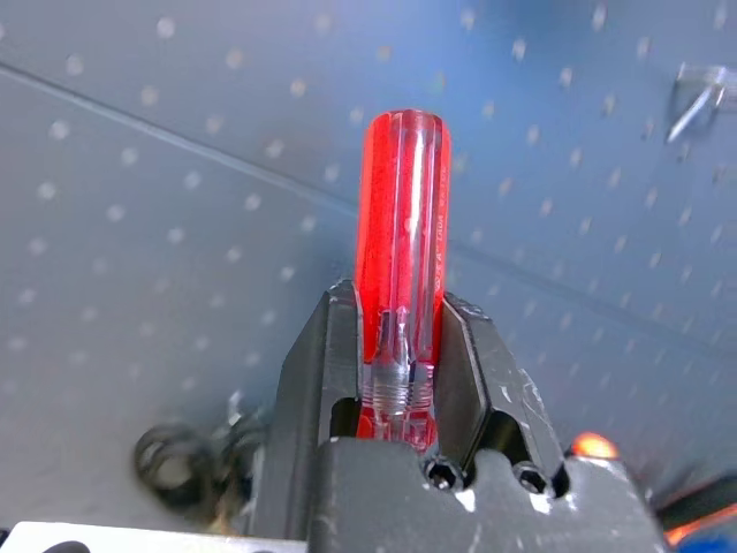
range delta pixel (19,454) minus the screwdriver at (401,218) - 10.6 centimeters
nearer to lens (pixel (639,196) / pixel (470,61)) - Pixel (470,61)
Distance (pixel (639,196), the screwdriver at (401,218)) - 16.5 centimeters
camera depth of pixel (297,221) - 19.6 centimeters
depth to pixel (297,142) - 18.6 centimeters
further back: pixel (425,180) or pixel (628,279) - Pixel (628,279)
